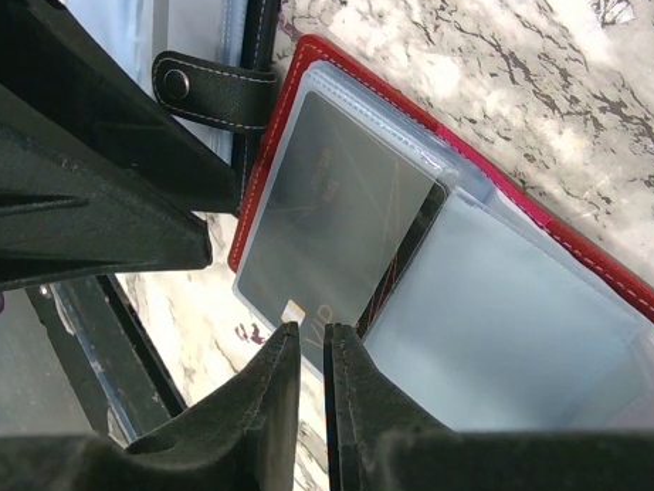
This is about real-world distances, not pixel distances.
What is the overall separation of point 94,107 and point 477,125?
0.383 feet

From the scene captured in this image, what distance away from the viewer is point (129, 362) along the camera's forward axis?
0.360 meters

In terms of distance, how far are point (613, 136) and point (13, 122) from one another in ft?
0.463

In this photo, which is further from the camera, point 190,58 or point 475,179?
point 190,58

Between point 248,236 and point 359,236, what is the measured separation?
0.051 metres

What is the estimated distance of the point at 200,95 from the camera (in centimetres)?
19.1

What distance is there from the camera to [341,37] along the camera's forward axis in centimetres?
18.1

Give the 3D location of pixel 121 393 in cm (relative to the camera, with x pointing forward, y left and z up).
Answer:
(38.1, 14.1, -10.2)

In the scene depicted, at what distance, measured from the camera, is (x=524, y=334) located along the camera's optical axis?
13.7 centimetres

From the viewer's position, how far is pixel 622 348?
0.121 metres

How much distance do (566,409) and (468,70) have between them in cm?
9.2

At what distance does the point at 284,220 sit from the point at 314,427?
0.315 ft

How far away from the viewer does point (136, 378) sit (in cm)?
35.8

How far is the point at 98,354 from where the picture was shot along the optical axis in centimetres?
39.5

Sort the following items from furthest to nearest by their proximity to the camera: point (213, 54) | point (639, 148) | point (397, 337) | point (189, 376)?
point (189, 376), point (213, 54), point (397, 337), point (639, 148)

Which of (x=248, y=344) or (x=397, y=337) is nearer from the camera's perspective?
(x=397, y=337)

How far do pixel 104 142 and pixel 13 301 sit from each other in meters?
0.405

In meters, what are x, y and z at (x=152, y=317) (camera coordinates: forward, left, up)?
(0.320, 0.100, -0.041)

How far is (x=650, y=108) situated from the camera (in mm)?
122

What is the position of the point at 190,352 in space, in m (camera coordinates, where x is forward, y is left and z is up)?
(0.296, 0.072, -0.057)

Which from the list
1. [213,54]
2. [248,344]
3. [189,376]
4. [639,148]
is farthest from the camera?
[189,376]

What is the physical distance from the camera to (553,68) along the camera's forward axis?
135 millimetres

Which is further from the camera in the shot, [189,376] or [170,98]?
[189,376]
